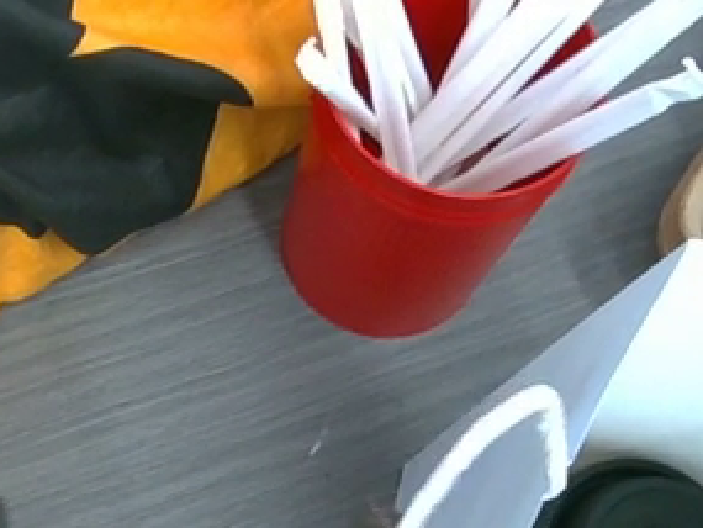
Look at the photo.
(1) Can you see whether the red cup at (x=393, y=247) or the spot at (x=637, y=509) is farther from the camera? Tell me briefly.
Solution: The red cup at (x=393, y=247) is further.
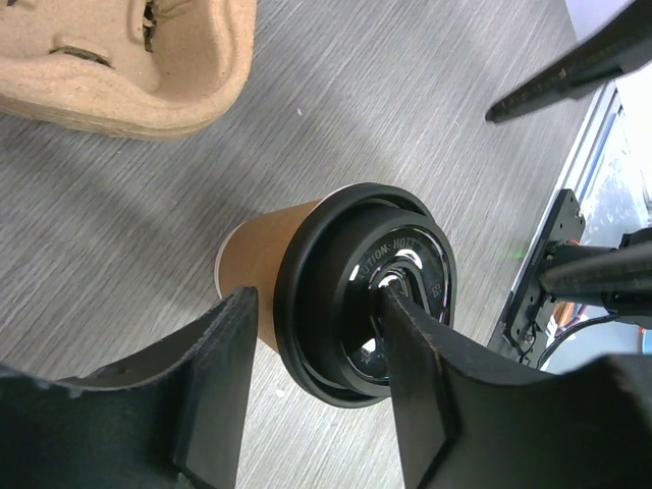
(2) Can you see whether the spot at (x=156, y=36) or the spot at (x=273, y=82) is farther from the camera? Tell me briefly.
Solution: The spot at (x=273, y=82) is further.
